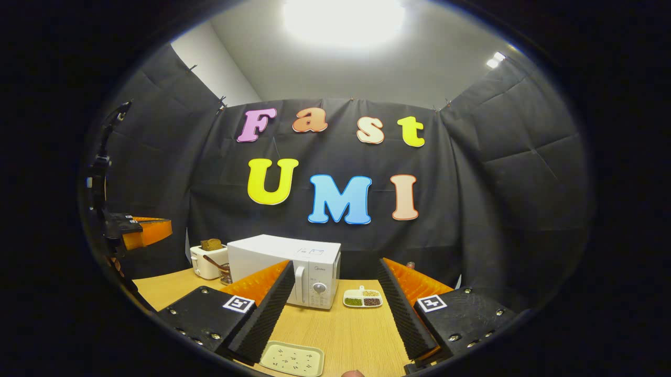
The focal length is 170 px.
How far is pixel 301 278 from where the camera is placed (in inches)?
17.35

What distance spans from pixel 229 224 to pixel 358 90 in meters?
2.542

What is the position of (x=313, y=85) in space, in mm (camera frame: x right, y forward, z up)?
(-345, 1997, 1821)

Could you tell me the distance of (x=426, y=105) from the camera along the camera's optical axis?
1.148 meters

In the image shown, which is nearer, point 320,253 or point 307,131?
point 320,253

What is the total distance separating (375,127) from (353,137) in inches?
7.56

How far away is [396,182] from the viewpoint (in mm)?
961

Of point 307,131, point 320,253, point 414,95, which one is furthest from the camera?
point 414,95

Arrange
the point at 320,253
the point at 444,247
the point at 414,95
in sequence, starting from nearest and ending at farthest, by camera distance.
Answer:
the point at 320,253, the point at 444,247, the point at 414,95

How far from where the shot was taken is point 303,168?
98.1 cm

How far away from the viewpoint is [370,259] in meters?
0.870

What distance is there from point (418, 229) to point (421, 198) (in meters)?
0.215

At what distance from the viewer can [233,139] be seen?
1027 millimetres

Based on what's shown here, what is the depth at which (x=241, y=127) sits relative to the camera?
1.050 metres

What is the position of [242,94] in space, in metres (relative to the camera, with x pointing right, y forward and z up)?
(-1.356, 1.749, 1.618)

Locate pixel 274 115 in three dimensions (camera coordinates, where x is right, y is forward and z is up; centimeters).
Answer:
(-46.4, 107.0, 65.7)

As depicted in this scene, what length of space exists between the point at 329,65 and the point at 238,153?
184.3cm

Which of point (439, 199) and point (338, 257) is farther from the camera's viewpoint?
point (439, 199)

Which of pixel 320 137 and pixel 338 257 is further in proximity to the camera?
pixel 320 137

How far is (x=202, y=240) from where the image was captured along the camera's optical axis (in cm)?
83.6

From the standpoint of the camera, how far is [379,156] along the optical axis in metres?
1.001

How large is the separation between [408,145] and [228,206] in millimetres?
1271

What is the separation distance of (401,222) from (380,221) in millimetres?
128
